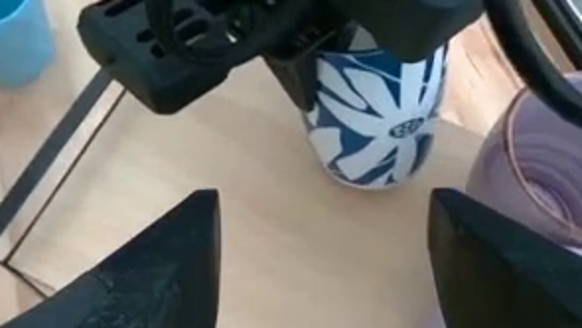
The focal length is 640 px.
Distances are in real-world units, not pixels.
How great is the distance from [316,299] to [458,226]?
275 mm

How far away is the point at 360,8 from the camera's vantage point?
216 millimetres

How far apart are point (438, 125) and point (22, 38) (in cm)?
33.3

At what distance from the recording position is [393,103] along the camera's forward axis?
0.994ft

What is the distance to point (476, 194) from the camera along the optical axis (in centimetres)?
33.4

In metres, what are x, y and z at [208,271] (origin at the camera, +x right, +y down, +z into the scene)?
(-0.012, 0.015, 0.091)

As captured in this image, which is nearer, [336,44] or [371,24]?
[371,24]

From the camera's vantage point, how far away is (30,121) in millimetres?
545

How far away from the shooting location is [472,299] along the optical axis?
0.090 meters

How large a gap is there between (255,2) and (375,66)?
7.4 cm

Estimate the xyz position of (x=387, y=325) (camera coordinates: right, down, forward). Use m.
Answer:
(0.052, 0.086, 0.357)

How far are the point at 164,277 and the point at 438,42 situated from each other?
0.536ft

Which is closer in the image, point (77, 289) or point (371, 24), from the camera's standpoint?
point (77, 289)

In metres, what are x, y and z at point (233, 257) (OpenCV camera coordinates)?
(-0.032, 0.052, 0.366)

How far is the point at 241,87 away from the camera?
410mm

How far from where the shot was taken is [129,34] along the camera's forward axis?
212mm

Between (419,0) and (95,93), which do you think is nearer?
(419,0)

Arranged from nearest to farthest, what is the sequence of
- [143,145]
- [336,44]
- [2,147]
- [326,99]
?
[336,44], [326,99], [143,145], [2,147]

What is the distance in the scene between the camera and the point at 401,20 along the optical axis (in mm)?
208

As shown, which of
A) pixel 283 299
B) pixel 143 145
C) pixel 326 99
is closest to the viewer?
pixel 326 99

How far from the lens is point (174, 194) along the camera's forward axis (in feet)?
1.240

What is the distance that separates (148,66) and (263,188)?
0.611ft

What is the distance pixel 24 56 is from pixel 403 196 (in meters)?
0.338
